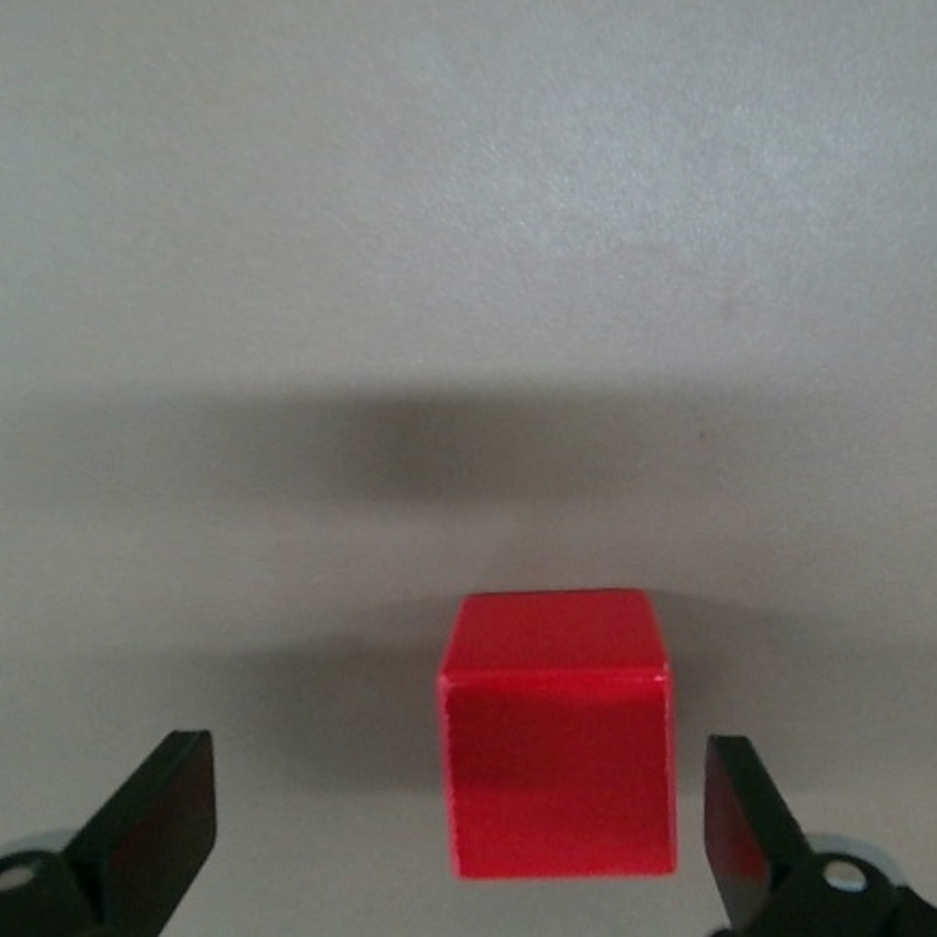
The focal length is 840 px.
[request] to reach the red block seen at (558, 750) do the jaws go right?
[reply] yes
